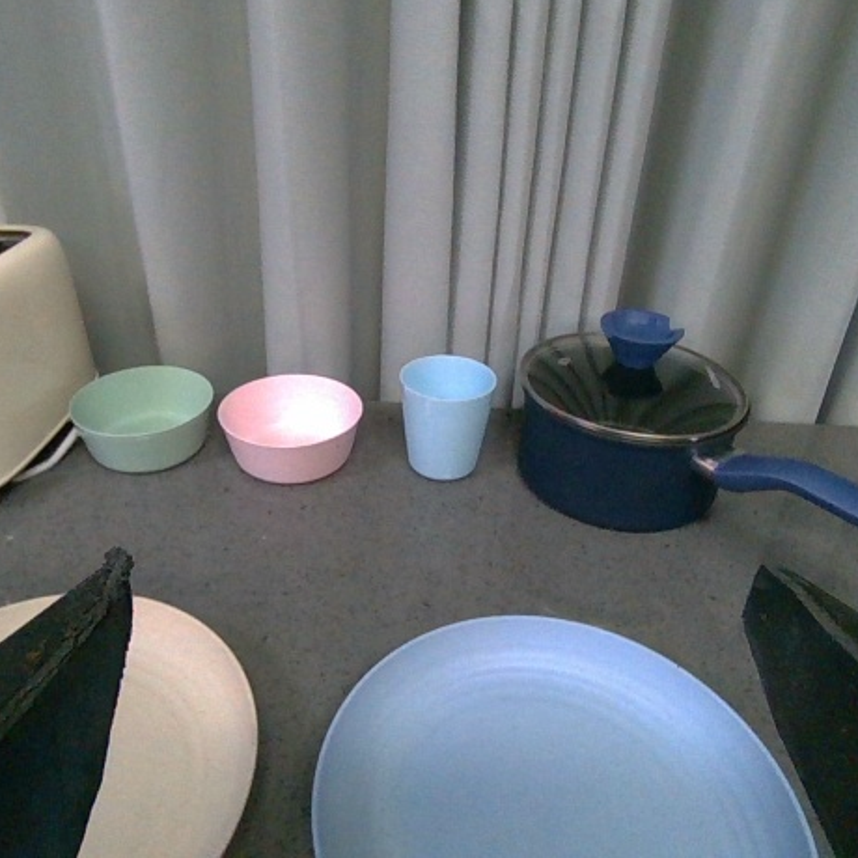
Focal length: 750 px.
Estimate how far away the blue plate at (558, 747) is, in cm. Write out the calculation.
Actual span ≈ 21.5 cm
Edges: (325, 736), (756, 736)
Apparent span = 756 - 325 = 431 px
Depth = focal length · actual span / apparent span = 750 · 21.5 / 431 = 37.4 cm
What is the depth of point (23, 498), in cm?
56.6
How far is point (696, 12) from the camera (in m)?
0.548
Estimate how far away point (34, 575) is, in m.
0.497
